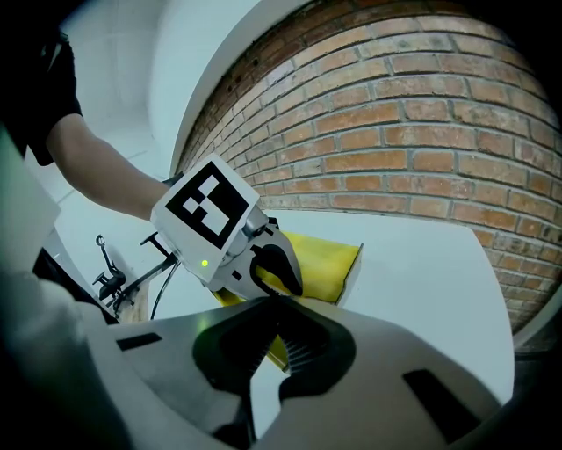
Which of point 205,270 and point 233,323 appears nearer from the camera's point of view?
point 233,323

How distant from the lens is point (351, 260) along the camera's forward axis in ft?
0.675

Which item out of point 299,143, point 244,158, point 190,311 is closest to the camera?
point 190,311

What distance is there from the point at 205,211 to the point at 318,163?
0.395m

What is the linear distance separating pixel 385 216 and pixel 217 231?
410 millimetres

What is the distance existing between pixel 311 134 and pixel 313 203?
23.3 cm

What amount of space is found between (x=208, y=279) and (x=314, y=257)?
0.698 ft

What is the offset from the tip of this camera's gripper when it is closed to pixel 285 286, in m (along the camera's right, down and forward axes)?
(0.010, 0.034, 0.083)

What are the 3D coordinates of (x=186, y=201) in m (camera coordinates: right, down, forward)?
(-0.063, -0.018, 0.075)

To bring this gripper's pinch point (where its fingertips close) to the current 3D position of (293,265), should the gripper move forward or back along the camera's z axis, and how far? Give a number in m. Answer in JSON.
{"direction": "forward", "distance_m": 0.075}

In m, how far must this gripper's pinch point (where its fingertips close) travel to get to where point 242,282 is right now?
0.043

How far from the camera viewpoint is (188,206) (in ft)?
0.248

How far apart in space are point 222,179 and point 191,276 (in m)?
0.346

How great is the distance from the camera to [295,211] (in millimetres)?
543

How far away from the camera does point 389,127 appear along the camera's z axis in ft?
0.710

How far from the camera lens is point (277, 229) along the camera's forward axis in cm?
17.8

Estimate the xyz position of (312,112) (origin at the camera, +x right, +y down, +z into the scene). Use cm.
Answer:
(8.3, -34.0, 30.9)

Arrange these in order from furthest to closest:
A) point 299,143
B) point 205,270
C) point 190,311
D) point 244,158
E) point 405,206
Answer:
point 244,158, point 299,143, point 405,206, point 190,311, point 205,270

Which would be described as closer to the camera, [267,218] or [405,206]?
[267,218]

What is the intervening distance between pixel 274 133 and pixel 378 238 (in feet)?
1.551

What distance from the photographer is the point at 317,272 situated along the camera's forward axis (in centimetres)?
22.6

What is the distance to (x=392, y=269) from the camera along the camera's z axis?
0.596 feet

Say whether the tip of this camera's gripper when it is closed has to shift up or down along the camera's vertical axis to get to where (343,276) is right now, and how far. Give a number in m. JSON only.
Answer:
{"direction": "down", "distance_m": 0.025}

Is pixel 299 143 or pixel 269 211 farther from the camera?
pixel 269 211

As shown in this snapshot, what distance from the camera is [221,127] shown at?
579 mm

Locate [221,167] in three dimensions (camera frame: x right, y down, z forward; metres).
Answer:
(-0.050, -0.050, 0.096)

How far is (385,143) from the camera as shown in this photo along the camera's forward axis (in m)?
0.242
